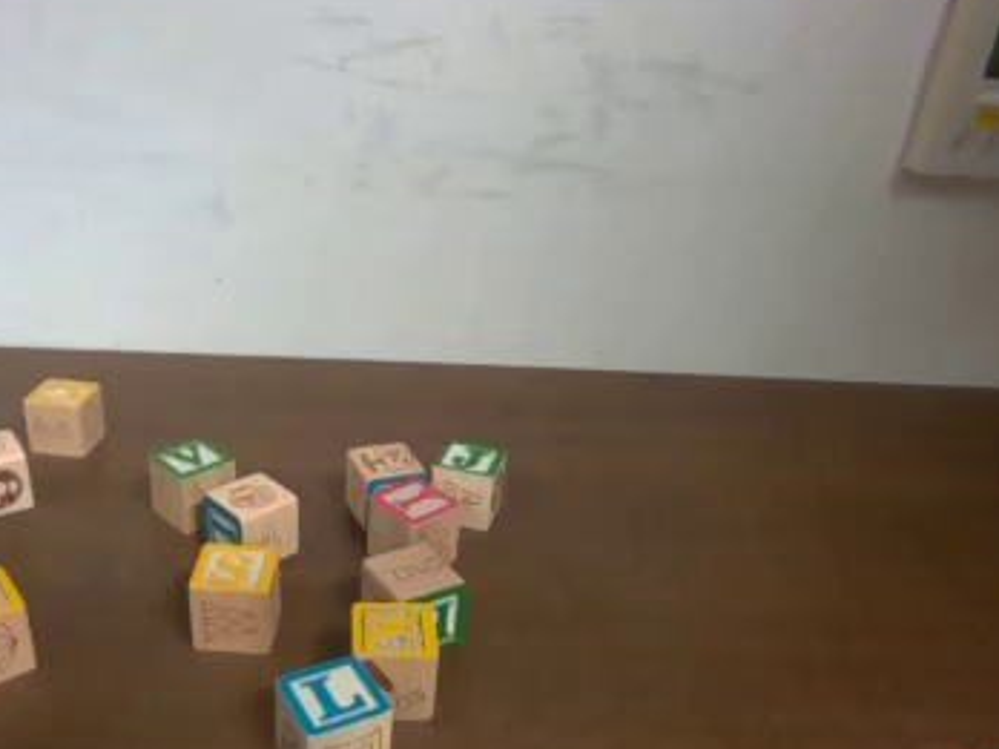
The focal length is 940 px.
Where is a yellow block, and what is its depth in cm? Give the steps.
Position in the image: (391, 627)
Edges: (354, 631), (434, 631)
Apparent size = 434 - 354 = 80 px
Real size: about 2.9 cm
Depth = focal length * real size / apparent size = 940 * 2.9 / 80 = 34.1 cm
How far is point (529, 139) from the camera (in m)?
0.563
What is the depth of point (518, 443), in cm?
53.9
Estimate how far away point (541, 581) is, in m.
0.419
